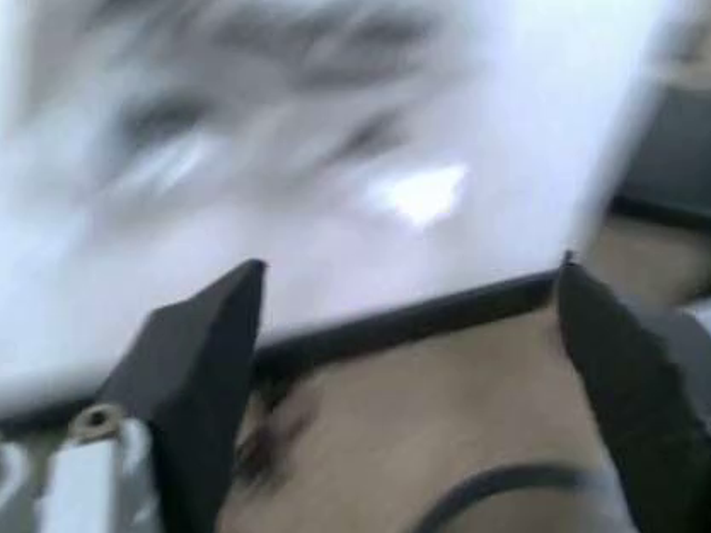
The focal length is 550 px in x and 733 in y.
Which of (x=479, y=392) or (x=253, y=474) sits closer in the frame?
(x=253, y=474)

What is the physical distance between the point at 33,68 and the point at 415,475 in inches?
17.19

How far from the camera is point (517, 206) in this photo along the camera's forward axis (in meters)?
0.656

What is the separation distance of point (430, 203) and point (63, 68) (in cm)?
27.7

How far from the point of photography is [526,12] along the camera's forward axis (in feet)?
1.659

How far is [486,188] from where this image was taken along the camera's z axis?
608mm

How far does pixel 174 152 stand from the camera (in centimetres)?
38.4

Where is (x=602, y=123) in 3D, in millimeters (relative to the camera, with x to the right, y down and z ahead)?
(296, -128, 661)

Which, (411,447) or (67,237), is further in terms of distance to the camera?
(411,447)

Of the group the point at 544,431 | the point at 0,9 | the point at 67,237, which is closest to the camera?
the point at 0,9

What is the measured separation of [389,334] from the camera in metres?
0.650

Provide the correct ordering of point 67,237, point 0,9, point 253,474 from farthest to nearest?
point 253,474 → point 67,237 → point 0,9

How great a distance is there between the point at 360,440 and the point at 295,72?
319 millimetres

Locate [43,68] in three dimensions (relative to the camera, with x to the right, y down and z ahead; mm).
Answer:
(-173, -82, 313)

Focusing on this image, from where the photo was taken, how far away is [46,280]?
1.310 ft

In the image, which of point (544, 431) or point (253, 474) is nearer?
point (253, 474)

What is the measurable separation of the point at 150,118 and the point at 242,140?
0.201ft

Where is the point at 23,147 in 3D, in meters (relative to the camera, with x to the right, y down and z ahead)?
(-0.192, -0.051, 0.324)

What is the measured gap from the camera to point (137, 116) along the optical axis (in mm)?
362

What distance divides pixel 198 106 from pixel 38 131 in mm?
95

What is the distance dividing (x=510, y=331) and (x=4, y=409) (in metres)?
0.589

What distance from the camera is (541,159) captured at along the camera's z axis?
0.634 m

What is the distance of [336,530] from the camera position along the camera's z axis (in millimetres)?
514
